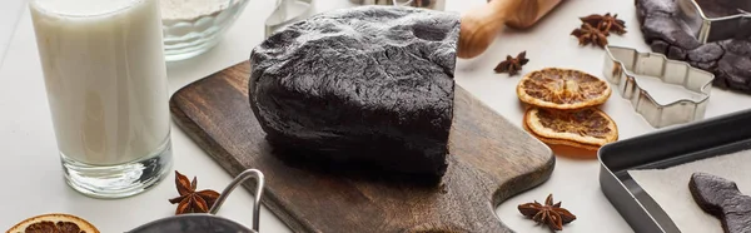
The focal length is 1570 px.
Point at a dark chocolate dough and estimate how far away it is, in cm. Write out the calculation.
Pixel: (361, 87)
Edge pixels: (248, 87), (453, 87)
Apparent size = 453 − 248 = 205 px
True size ≈ 12.5 cm
Distance = focal length × true size / apparent size = 1570 × 12.5 / 205 = 95.7 cm
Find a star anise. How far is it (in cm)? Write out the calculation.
Pixel: (192, 197)
Edge pixels: (175, 182), (210, 207)
Apparent size = √((210 − 175)² + (207 − 182)²) = 43 px
True size ≈ 2.6 cm
Distance = focal length × true size / apparent size = 1570 × 2.6 / 43 = 94.9 cm
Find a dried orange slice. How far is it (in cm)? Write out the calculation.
Pixel: (562, 89)
Edge pixels: (517, 87), (611, 92)
Apparent size = √((611 − 517)² + (92 − 87)²) = 94 px
True size ≈ 6.4 cm
Distance = focal length × true size / apparent size = 1570 × 6.4 / 94 = 106.9 cm
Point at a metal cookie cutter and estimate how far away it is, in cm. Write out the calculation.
Pixel: (664, 72)
Edge pixels: (605, 60), (705, 107)
Apparent size = √((705 − 605)² + (107 − 60)²) = 110 px
True size ≈ 7.6 cm
Distance = focal length × true size / apparent size = 1570 × 7.6 / 110 = 108.5 cm
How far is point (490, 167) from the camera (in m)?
0.981
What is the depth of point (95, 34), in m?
0.883
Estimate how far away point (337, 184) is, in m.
0.959
